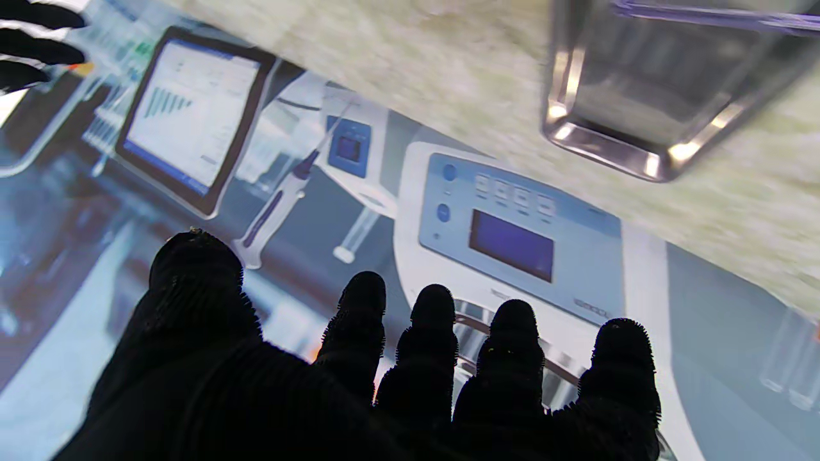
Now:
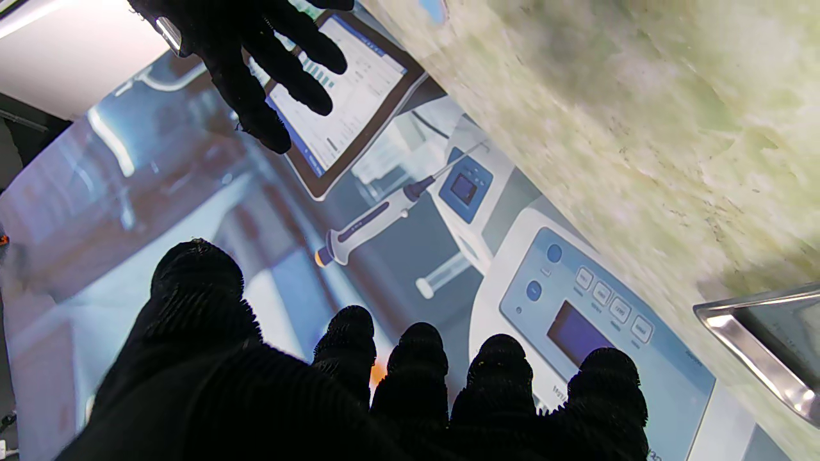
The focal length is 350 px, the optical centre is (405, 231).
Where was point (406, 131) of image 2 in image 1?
[278, 119]
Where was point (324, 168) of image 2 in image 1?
[207, 185]
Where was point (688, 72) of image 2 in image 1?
out of view
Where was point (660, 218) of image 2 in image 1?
[479, 59]
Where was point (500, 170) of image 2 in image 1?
[376, 118]
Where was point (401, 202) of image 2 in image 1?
[294, 185]
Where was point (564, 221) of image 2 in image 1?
[448, 140]
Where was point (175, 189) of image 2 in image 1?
[55, 270]
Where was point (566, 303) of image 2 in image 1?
[475, 211]
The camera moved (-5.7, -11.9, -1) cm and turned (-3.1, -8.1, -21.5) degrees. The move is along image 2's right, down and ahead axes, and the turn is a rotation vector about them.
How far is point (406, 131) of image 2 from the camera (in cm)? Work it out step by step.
In image 1: (278, 119)
Lens distortion: small
Corrected for the turn = (278, 119) rotated by (3.1, 8.1, 21.5) degrees = (380, 72)
Parallax in y = 72 − 131 = -59 px
Pixels from centre = 72 − 231 = -159 px
Depth = (focal length × move down − pixels from centre × move ahead) / parallax = (350 × (-11.9) − (-159) × (-1)) / (-59) = (-4165 − 159) / (-59) = -4324 / (-59) = 73.3 cm
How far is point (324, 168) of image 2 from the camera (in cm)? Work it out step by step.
In image 1: (207, 185)
Lens distortion: small
Corrected for the turn = (207, 185) rotated by (3.1, 8.1, 21.5) degrees = (296, 112)
Parallax in y = 112 − 168 = -56 px
Pixels from centre = 112 − 231 = -119 px
Depth = (focal length × move down − pixels from centre × move ahead) / parallax = (350 × (-11.9) − (-119) × (-1)) / (-56) = (-4165 − 119) / (-56) = -4284 / (-56) = 76.5 cm
